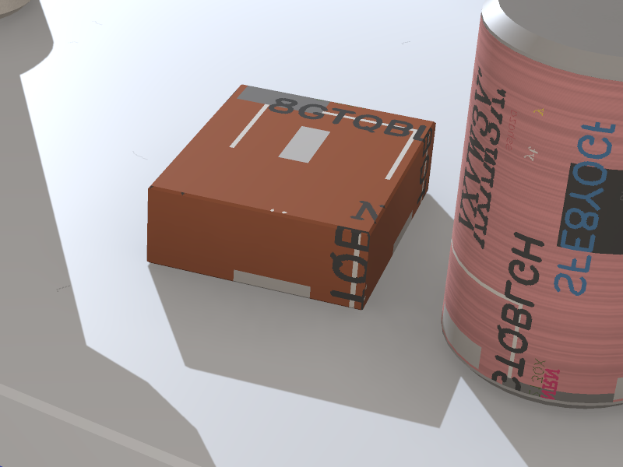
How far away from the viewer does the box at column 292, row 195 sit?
491 mm

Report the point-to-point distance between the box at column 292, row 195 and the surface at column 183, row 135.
107 mm

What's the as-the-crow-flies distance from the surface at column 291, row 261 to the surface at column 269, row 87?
158 mm

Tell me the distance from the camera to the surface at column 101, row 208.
533 mm

